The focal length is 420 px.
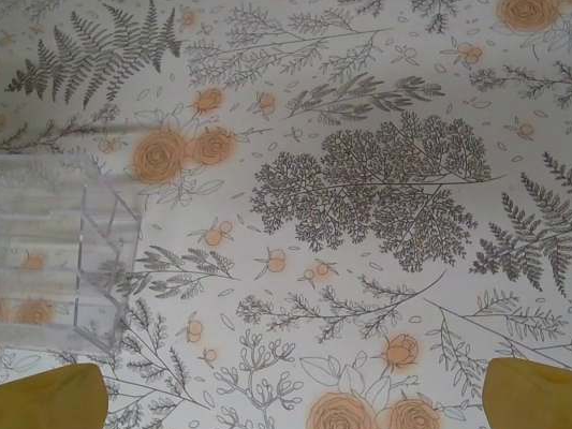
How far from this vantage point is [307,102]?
0.989 feet

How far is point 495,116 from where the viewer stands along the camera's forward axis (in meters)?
0.274

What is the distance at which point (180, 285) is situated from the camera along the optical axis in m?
0.280

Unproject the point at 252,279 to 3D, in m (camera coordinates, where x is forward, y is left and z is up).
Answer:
(0.272, 0.022, -0.042)

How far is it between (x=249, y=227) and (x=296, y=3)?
182 mm

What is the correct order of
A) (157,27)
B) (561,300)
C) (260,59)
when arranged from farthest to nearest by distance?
(157,27) > (260,59) > (561,300)

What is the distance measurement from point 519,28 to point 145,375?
0.344 m

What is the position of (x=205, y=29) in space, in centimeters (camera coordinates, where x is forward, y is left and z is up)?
(33.6, 6.4, 14.8)

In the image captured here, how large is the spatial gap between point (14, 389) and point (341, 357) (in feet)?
0.651

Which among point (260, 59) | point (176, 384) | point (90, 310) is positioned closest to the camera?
point (176, 384)

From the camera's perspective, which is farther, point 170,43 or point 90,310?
point 170,43

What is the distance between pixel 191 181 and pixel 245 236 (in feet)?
0.191

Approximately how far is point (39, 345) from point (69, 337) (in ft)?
0.076

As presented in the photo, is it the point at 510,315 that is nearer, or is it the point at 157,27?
the point at 510,315

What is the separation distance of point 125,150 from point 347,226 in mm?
177

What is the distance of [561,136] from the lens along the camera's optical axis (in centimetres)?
26.2

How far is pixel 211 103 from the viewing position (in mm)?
316

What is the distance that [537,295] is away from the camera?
239 millimetres

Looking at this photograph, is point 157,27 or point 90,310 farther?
point 157,27

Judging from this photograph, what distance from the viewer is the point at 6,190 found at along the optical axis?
327 millimetres

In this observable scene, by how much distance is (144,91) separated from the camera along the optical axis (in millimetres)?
330

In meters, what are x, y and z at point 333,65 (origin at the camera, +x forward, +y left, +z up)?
(0.306, -0.034, 0.108)

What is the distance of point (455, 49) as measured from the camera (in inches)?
11.50
